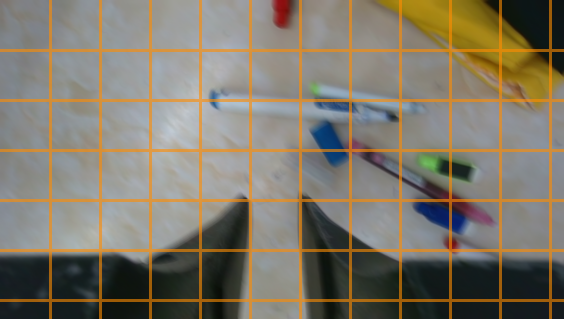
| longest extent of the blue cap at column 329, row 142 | 3cm. |
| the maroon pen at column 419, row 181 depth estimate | 20cm. |
